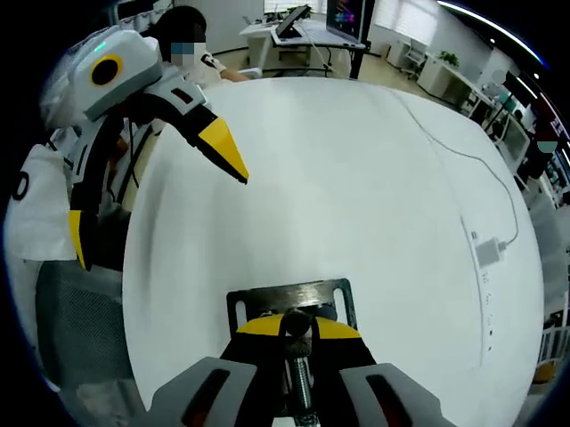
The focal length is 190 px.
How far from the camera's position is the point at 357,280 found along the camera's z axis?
0.204 metres

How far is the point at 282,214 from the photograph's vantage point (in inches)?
9.20

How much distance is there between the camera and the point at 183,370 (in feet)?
0.493

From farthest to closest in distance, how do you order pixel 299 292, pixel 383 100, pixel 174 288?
pixel 383 100 → pixel 174 288 → pixel 299 292

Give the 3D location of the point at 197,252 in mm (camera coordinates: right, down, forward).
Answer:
(-118, 34, 211)

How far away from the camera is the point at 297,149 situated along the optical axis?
0.913 feet

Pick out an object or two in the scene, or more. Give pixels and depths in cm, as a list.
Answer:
- small black rubber stopper (296, 324): 10.7 cm
- vise (290, 297): 15.3 cm

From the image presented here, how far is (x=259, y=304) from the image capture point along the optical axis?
15.2 centimetres

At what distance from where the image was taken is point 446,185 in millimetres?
269

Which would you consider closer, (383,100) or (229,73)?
(383,100)

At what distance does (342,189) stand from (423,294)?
0.186 meters

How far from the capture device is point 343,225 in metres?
0.231

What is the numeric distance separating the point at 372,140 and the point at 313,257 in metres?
0.238

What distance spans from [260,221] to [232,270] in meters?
0.069

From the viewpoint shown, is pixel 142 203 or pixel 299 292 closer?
pixel 299 292

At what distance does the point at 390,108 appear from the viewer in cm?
35.4

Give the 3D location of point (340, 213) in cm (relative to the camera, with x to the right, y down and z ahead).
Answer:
(6.1, -1.4, 23.6)
